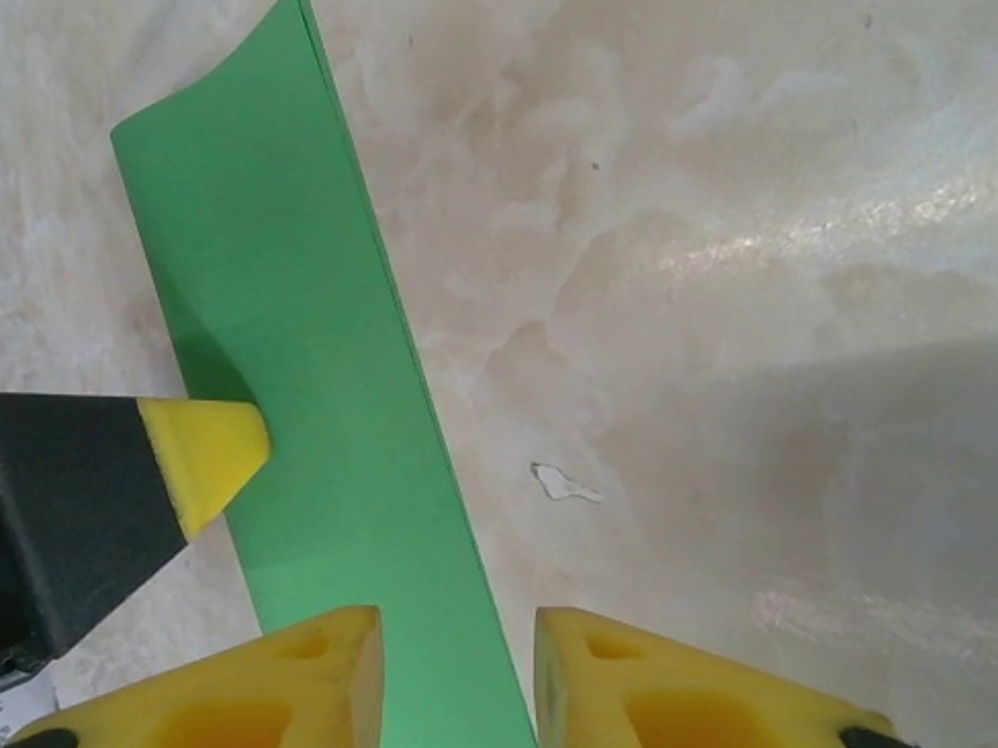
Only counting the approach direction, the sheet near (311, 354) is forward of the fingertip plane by 11.8 cm.
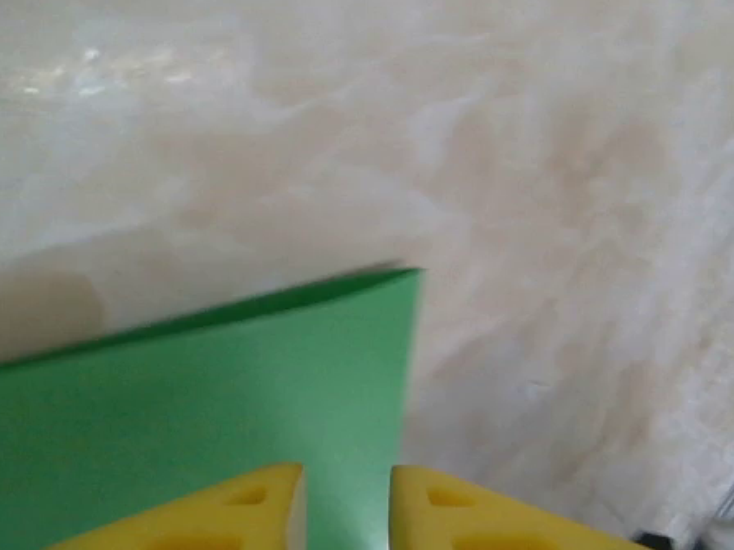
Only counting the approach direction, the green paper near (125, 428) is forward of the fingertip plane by 1.1 cm.
